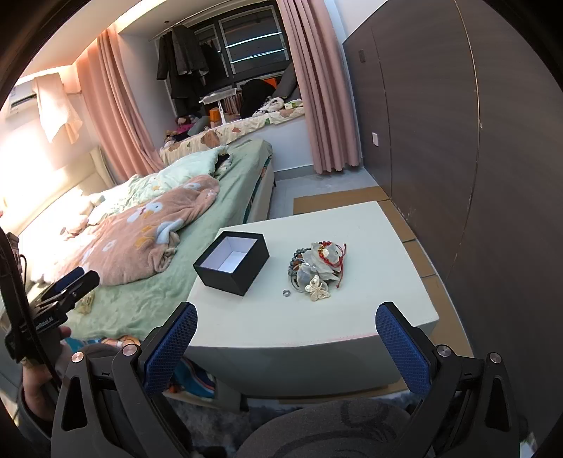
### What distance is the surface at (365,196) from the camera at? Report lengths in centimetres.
141.4 centimetres

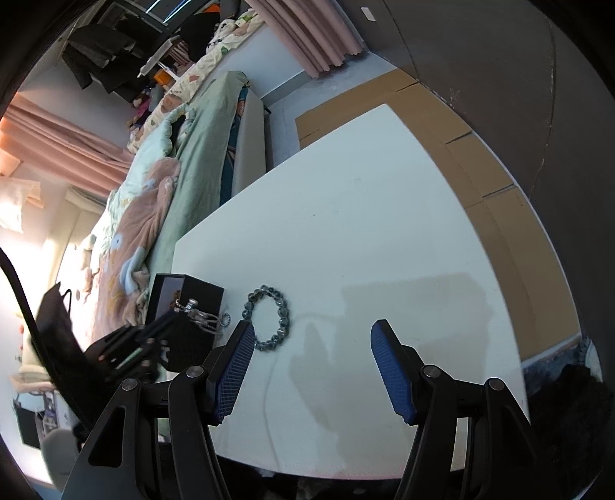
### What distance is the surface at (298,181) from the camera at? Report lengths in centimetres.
27.0 centimetres

